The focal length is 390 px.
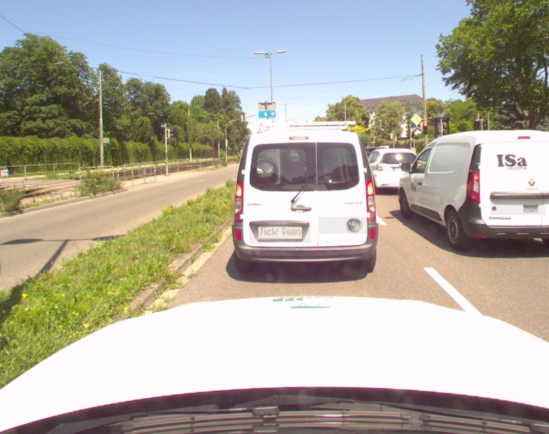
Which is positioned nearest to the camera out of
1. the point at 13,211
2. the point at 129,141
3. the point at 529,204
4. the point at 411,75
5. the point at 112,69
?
the point at 529,204

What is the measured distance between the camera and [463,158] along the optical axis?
5.55 metres

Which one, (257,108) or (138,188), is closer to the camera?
(138,188)

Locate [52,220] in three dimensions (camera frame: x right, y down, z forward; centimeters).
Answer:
(-550, 1, 1031)

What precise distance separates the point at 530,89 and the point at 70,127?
4497 cm

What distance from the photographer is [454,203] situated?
5769mm

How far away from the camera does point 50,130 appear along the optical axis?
42.3m

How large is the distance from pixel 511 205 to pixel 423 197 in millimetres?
2239

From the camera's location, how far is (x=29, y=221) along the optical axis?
10022 millimetres

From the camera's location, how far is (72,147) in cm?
3802

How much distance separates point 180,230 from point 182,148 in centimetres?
6935

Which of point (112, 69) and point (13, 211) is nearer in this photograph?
point (13, 211)

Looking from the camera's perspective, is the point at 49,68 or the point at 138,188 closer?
the point at 138,188

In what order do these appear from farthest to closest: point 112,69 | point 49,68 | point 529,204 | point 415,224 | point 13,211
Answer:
point 112,69, point 49,68, point 13,211, point 415,224, point 529,204

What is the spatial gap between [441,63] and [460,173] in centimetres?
3778

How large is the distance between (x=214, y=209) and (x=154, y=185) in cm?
1315

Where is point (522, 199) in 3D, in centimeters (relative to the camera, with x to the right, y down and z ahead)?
(341, -23, 524)

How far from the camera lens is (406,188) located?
8.28 meters

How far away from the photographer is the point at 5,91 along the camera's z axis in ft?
146

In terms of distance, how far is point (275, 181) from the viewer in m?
4.85

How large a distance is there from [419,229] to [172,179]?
19.0 meters

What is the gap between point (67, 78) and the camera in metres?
40.4

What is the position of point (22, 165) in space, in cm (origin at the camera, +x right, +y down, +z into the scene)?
(-1947, -410, 3149)
